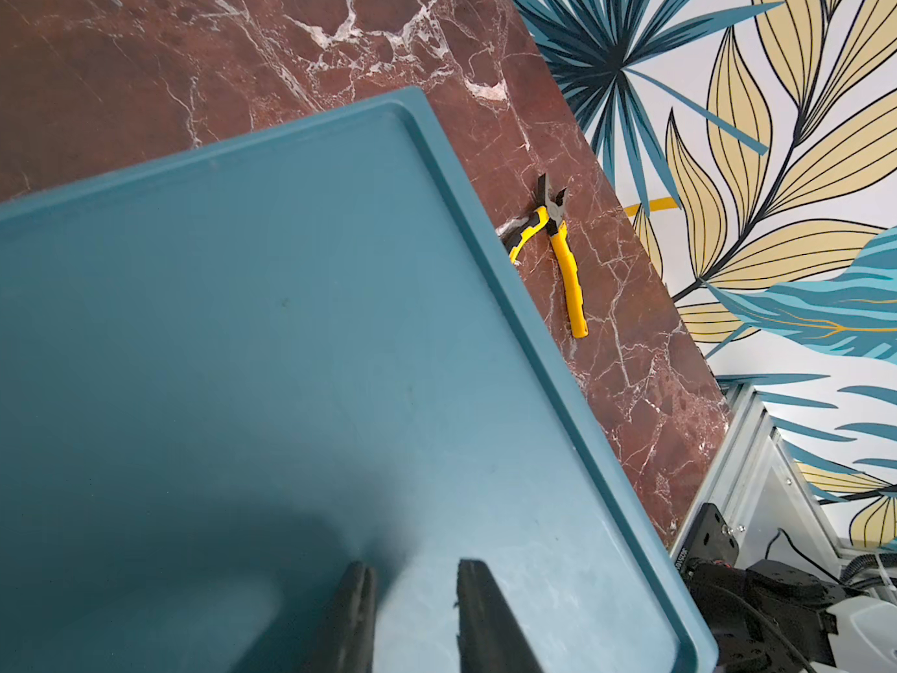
Q1. Please tell me the depth of the pliers at <561, 247> as seen from the camera.
[A] 214.1 cm [B] 102.0 cm [C] 48.6 cm [D] 449.3 cm
A1. [C]

Q2. The pliers at <561, 247> right of the gripper?
[A] Yes [B] No
A2. [A]

